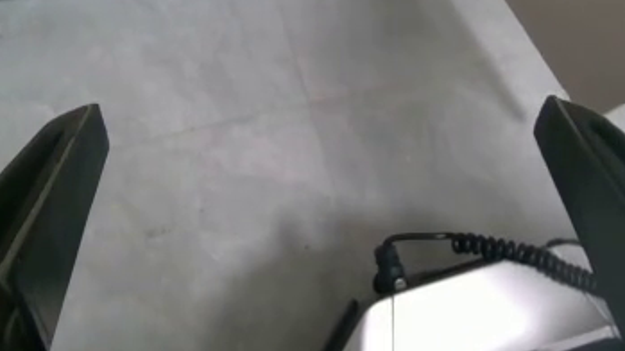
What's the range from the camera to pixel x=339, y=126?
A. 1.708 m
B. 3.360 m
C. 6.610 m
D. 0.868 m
D

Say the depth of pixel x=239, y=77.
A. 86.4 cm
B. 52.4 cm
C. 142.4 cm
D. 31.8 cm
A

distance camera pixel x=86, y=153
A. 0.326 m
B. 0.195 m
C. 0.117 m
B

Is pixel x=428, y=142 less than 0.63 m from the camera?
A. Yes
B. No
B

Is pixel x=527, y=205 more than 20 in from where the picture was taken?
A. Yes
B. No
A

